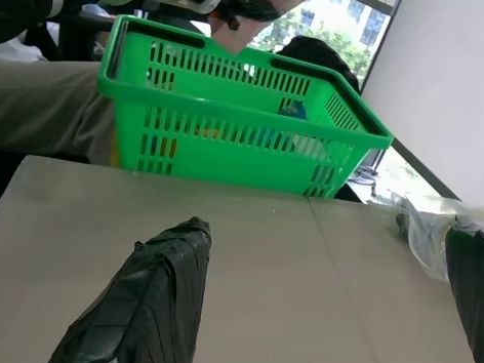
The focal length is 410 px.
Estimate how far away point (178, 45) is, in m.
0.706
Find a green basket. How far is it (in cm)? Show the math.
Location: (212, 125)
Edges: (98, 85), (367, 152)
Size in the image = √((367 - 98)² + (152 - 85)²) = 277 px
Real size ≈ 35.8 cm
Distance from the camera = focal length × real size / size in the image = 410 × 35.8 / 277 = 53.0 cm
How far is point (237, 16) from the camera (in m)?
0.502
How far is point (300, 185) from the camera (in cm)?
60.6
